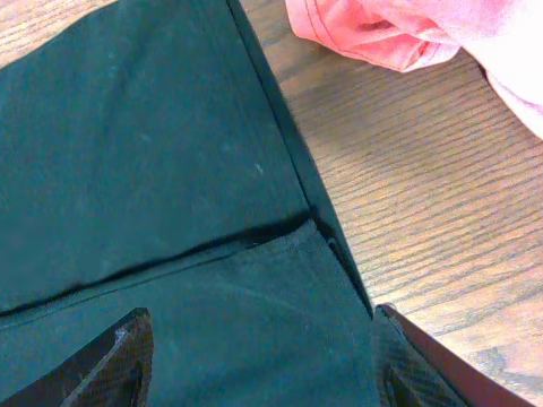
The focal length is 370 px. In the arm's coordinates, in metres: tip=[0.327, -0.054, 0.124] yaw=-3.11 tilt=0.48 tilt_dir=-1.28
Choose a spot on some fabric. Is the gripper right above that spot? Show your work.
Fabric: at (537, 41)
Going straight down, the gripper lands at: (288, 265)
Gap right in the image ≈ 0.124 m
Gap up in the image ≈ 0.116 m
Image right, in the arm's axes = (cos(yaw), sin(yaw)) = (cos(-3.11), sin(-3.11)) = (-1.000, -0.032)
Image up, in the arm's axes = (-sin(yaw), cos(yaw)) = (0.032, -1.000)
Move = gap right * image right + gap up * image up = 0.124 * (-1.000, -0.032) + 0.116 * (0.032, -1.000) = (-0.120, -0.120) m
Target = tip + move = (0.327, -0.054) + (-0.120, -0.120) = (0.207, -0.174) m
Distance to move = sqrt((-0.120)^2 + (-0.120)^2) = 0.170 m
Lined up (within 0.02 m)? 0.170 >= 0.02, so no
